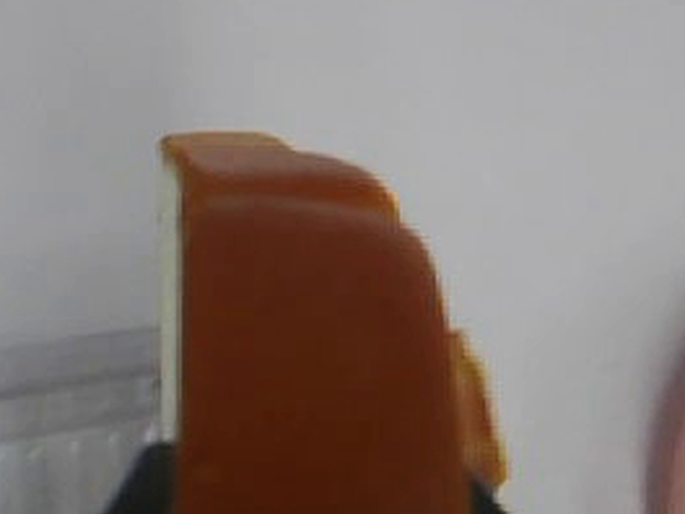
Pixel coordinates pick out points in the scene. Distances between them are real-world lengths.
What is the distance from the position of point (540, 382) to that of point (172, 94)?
0.157m

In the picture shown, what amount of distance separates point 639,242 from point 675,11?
0.096 m

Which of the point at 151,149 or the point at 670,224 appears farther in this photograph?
the point at 670,224

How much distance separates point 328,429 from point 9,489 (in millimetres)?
318

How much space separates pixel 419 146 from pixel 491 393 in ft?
0.290

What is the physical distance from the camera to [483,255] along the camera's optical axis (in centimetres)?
44.0

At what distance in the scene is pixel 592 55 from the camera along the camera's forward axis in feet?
1.557

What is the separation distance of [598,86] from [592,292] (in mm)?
79

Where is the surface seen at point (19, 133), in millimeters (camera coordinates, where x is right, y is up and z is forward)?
(-105, 40, 411)

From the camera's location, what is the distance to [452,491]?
0.277 feet

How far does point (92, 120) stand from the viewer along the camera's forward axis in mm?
419

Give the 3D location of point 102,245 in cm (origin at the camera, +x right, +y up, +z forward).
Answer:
(-7.7, 0.4, 40.8)

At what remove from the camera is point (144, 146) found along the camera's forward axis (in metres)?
0.421

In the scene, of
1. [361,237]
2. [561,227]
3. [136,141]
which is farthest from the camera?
[561,227]

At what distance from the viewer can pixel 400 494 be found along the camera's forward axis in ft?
0.270

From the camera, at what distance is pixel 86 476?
386mm

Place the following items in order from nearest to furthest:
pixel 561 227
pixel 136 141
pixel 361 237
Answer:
pixel 361 237 → pixel 136 141 → pixel 561 227

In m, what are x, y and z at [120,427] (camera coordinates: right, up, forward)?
(-0.068, -0.052, 0.393)

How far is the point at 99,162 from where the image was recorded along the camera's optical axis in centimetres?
41.5

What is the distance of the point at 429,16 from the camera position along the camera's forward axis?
46.2 cm

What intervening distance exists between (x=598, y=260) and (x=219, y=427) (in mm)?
382

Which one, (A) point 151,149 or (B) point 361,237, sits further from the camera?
(A) point 151,149
